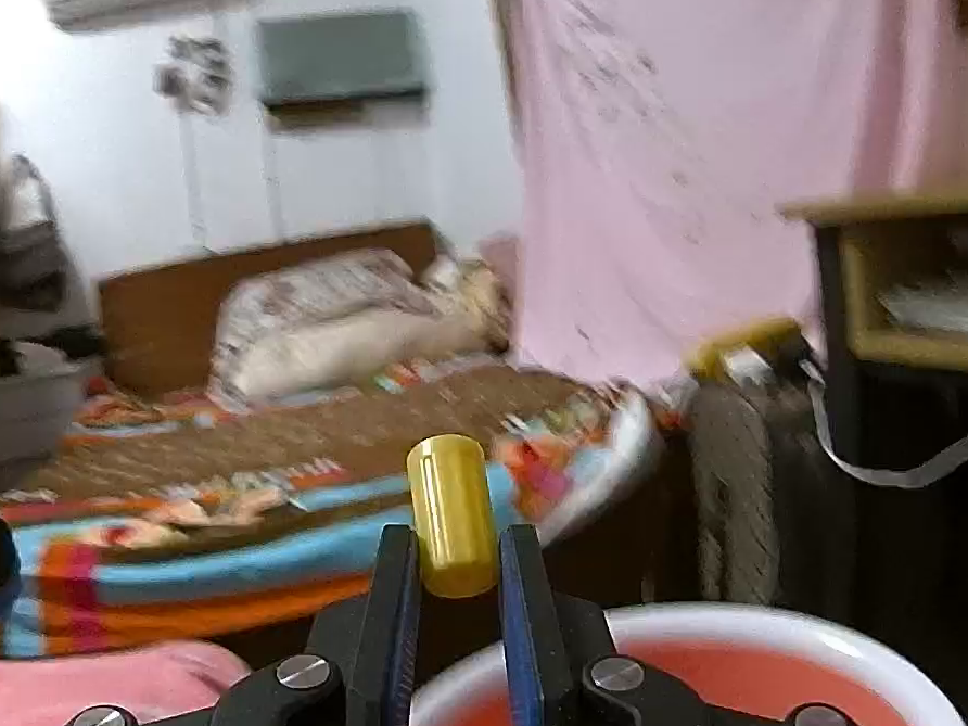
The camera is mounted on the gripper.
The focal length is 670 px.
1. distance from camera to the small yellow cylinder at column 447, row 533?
11.6 cm.
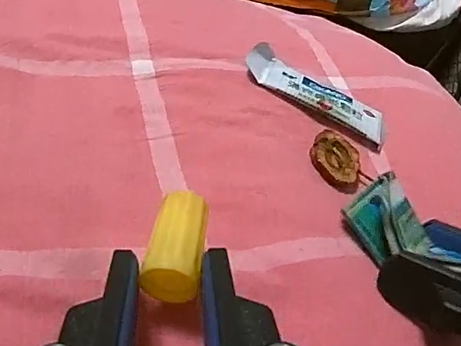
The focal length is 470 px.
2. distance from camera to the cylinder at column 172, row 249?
11.5 cm.
